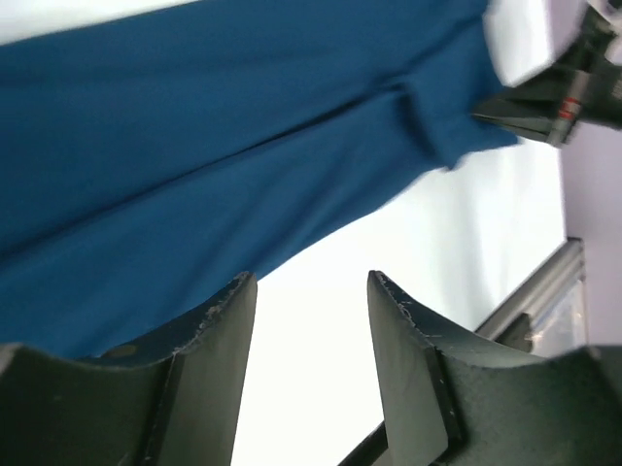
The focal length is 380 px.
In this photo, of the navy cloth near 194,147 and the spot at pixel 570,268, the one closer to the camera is the navy cloth near 194,147.
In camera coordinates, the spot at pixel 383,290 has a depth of 0.12 metres.
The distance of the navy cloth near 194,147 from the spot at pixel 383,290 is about 0.19 metres.
